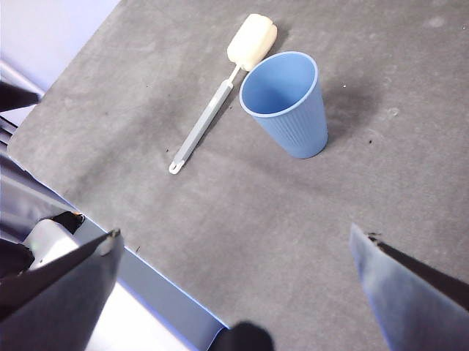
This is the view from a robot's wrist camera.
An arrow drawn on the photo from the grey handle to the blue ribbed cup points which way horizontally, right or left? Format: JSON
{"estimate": "right"}
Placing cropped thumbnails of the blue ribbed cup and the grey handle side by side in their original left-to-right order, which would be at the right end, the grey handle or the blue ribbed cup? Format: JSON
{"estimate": "the blue ribbed cup"}
